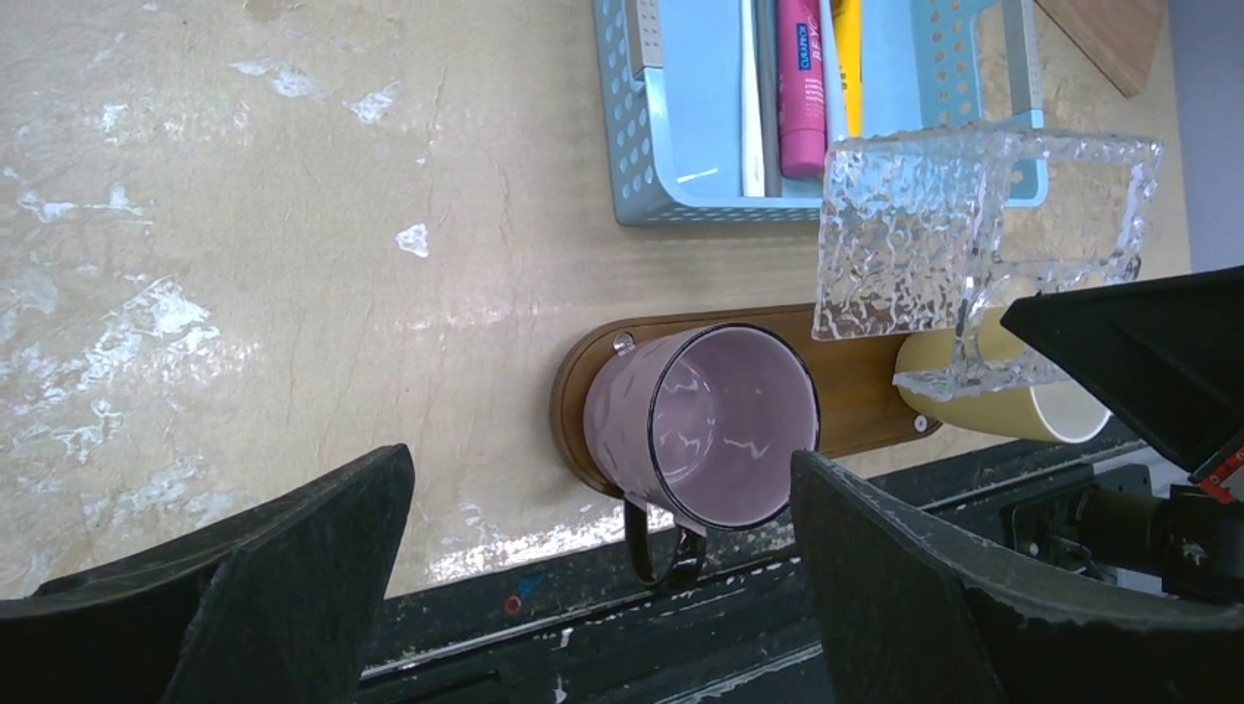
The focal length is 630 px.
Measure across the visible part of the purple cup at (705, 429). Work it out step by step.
Real size ≈ 8.8 cm
Endpoints: (670, 336), (744, 529)
Apparent size = √((744 - 670)² + (529 - 336)²) = 207 px
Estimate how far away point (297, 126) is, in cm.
30.4
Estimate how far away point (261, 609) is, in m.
0.09
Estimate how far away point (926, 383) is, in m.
0.25
